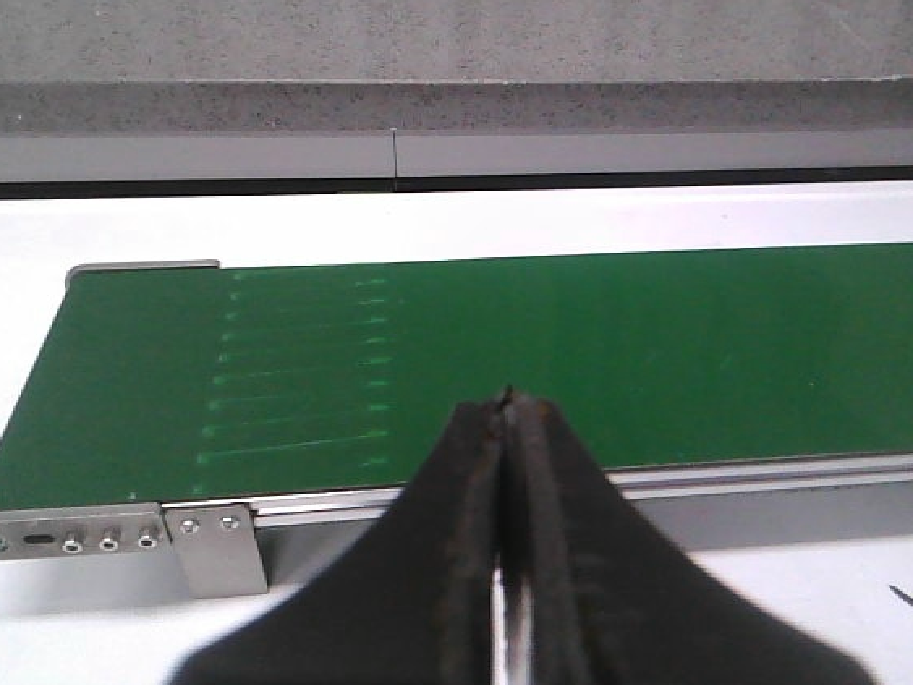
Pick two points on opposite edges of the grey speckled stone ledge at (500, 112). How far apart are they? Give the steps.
Actual span ≈ 3.6 cm
Edges: (500, 82), (500, 129)
Apparent span = 129 - 82 = 47 px
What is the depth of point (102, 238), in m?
0.557
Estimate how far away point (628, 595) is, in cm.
6.6
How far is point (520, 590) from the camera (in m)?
0.089
